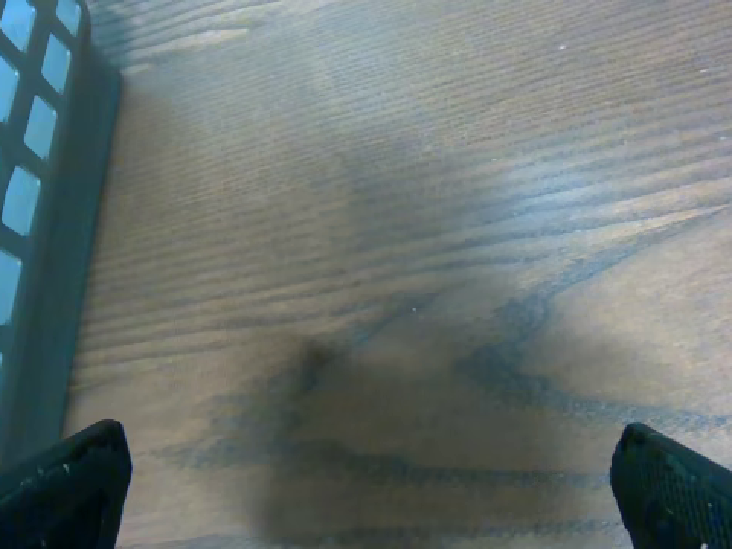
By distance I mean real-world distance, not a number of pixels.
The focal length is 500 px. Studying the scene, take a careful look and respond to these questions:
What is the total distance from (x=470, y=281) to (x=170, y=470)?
0.452 feet

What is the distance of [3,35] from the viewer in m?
0.188

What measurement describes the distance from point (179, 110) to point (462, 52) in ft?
0.490

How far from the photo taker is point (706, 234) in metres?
0.179

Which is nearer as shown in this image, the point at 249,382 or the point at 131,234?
the point at 249,382

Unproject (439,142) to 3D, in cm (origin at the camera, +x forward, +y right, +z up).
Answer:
(22.0, 3.3, 5.9)

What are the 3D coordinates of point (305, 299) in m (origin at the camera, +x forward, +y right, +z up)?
(0.206, -0.025, -0.010)

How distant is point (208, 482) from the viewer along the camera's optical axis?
0.187 meters

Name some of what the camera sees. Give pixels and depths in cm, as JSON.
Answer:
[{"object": "wooden table", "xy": [491, 229], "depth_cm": 19.9}]

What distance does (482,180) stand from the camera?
0.681ft

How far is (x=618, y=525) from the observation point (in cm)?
15.2

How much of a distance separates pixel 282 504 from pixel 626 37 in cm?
24.2

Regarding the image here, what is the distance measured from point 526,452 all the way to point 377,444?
5.2cm

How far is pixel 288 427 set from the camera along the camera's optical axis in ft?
0.615

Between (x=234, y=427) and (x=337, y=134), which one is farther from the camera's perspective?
(x=337, y=134)

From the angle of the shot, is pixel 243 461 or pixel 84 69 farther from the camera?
pixel 84 69

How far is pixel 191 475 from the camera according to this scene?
0.189 m

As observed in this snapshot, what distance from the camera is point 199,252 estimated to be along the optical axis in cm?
22.6
